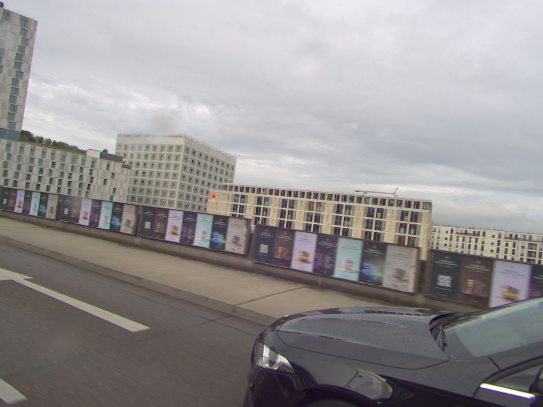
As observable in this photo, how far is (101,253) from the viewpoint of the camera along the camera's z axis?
851cm

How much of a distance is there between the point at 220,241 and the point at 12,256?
4.53 metres

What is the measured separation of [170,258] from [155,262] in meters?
0.80

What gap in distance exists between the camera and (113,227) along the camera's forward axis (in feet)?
36.1

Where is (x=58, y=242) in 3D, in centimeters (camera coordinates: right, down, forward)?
(-577, 100, 930)

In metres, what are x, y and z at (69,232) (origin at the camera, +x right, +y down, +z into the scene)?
(-7.05, 0.96, 12.00)

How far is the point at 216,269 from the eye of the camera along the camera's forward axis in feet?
27.4

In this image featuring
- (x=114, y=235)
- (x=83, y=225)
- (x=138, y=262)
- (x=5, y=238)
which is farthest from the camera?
(x=83, y=225)

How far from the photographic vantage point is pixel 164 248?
393 inches

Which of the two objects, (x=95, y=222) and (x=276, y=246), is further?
(x=95, y=222)

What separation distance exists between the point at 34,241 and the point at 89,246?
52.2 inches

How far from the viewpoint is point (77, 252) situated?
812 cm

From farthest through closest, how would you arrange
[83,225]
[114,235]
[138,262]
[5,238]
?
[83,225] > [114,235] > [5,238] > [138,262]

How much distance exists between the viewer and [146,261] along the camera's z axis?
817 cm

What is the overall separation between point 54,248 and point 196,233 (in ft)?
11.0

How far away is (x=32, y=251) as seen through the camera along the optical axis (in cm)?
828

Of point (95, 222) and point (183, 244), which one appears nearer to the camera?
point (183, 244)

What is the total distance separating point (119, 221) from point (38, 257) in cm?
321

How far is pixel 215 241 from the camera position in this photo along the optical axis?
30.1 ft

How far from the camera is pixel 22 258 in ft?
23.9

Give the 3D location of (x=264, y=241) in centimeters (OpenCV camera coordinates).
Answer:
(-23, 88, 853)

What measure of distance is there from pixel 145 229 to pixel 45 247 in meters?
2.65

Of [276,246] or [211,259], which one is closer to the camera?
[276,246]
